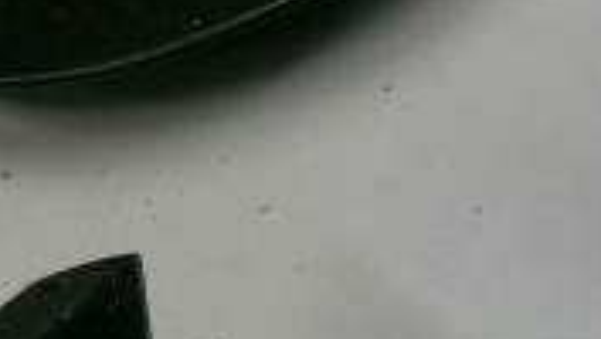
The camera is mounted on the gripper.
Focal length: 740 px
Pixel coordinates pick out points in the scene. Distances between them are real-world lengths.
Question: Length of the straight line joining the spot at pixel x=524, y=72 and the spot at pixel x=521, y=171? Reply in plain English.
Answer: 28 mm

Question: Which lies at the greater depth: the spot at pixel x=32, y=272 or the spot at pixel x=521, y=171? Reply in plain English.
Answer: The spot at pixel x=32, y=272 is further away.

Question: How far is the spot at pixel x=524, y=72 from me, looking through this camera? Reply in plain English.
Answer: Looks like 156 mm.

Question: Which is further into the scene, the spot at pixel x=473, y=286 or the spot at pixel x=283, y=194? Reply in plain English.
Answer: Looks like the spot at pixel x=283, y=194.

Question: the depth at the spot at pixel x=490, y=177? Reply in plain English.
Answer: I'd estimate 141 mm.

Question: How far does the camera sit from the spot at pixel x=538, y=174? Reply in plain English.
Answer: Its depth is about 138 mm.

